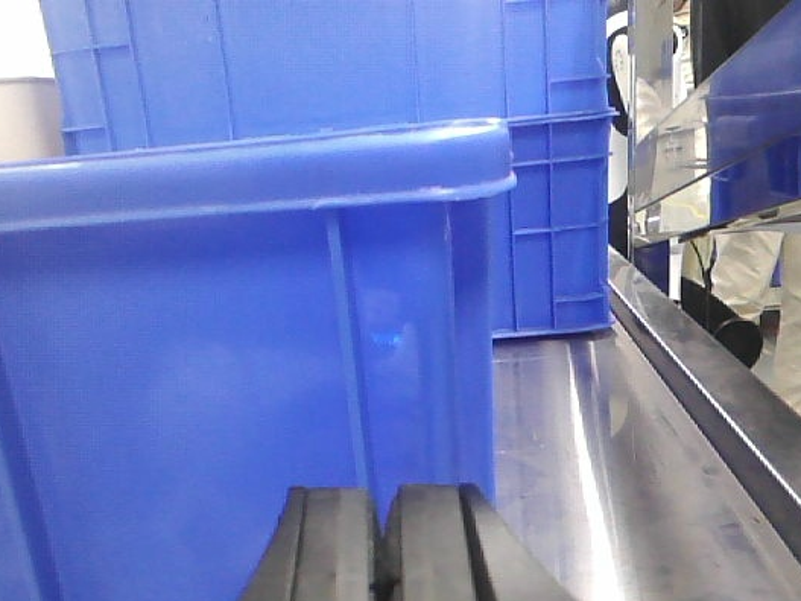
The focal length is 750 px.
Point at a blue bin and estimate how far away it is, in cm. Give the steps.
Position in the image: (154, 72)
Endpoints: (58, 76), (605, 76)
Span in the image = 605 − 58 = 547 px
Physical span ≈ 40.3 cm
Depth = focal length × physical span / span in the image = 750 × 40.3 / 547 = 55.3 cm
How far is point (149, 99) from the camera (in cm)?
56.5
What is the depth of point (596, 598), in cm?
27.6
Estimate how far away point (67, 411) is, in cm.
20.9
